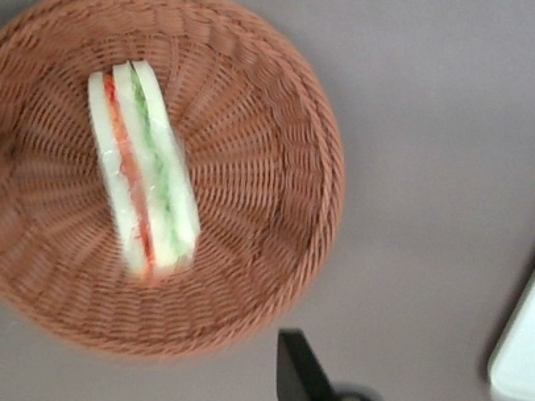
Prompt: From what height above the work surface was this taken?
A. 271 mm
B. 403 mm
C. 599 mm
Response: B. 403 mm

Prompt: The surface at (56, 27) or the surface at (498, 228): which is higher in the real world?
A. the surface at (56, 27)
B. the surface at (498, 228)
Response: A. the surface at (56, 27)

